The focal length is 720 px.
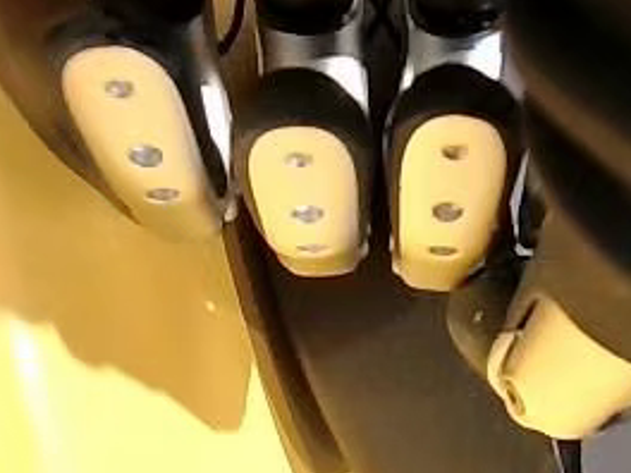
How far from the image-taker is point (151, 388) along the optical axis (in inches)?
4.76

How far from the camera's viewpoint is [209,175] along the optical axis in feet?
0.370

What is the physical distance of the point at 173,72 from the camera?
0.098 metres

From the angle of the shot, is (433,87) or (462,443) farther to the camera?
(462,443)

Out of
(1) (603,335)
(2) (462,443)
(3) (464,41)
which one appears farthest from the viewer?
(2) (462,443)

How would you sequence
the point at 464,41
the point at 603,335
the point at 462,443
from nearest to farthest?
the point at 603,335, the point at 464,41, the point at 462,443

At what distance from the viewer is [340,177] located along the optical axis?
103 millimetres

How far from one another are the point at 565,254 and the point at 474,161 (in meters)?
0.025

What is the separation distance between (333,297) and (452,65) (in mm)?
61

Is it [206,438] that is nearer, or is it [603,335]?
[603,335]

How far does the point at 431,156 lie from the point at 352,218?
1.7 cm

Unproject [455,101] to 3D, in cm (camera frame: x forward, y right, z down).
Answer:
(9.5, 1.8, -1.7)

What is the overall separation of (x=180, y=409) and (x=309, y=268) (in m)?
0.035

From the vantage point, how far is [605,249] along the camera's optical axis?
6.7 centimetres

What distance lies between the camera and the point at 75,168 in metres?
0.110

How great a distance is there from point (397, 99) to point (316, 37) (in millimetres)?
18

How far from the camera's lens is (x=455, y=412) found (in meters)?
0.151

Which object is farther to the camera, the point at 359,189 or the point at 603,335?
the point at 359,189

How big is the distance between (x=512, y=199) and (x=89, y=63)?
0.059m

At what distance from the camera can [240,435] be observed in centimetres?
14.3

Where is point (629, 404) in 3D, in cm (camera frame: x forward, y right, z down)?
(9.2, 4.2, 2.2)

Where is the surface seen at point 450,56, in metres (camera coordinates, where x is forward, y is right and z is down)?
(0.104, 0.019, -0.025)

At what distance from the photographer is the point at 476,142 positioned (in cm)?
9.5
